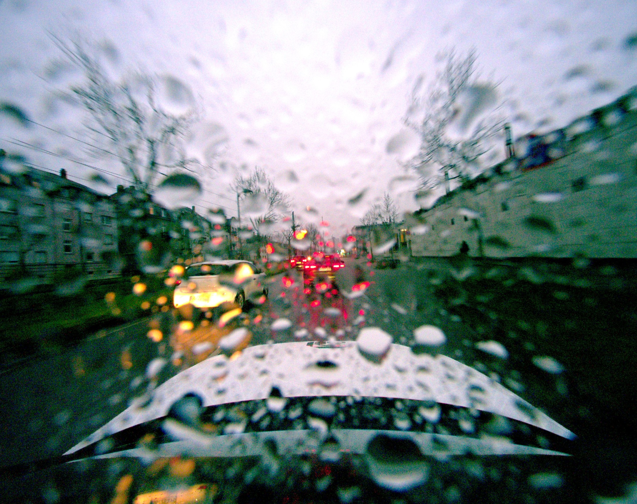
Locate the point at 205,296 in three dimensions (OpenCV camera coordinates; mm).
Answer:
(-2923, 1116, 5928)

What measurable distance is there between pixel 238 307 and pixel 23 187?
142 ft

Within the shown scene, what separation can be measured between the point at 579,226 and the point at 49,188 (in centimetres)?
5451

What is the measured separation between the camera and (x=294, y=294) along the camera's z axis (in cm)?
925

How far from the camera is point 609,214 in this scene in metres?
9.75

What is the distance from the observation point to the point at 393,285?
9991mm

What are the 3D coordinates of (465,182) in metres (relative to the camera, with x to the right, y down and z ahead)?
(2.40, -1.13, 4.02)

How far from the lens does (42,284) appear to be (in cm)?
2974

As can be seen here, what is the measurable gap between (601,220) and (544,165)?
10.7 meters

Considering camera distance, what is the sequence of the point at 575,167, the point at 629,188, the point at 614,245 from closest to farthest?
the point at 575,167 < the point at 629,188 < the point at 614,245

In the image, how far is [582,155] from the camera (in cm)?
332

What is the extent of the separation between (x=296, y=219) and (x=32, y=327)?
29.7 metres

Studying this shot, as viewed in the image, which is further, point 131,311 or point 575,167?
point 131,311

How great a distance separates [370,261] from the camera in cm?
3186

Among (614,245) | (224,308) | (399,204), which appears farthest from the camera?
(399,204)

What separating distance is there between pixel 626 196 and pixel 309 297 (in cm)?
1271

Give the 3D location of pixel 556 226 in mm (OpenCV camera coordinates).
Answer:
(11855, -1221, 12107)

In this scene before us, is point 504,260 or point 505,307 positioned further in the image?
point 505,307

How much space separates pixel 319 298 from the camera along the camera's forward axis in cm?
927

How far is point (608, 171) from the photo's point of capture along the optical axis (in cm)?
964

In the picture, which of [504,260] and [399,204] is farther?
[399,204]

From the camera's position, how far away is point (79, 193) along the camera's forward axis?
3687cm

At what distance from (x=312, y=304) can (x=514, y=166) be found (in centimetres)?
731
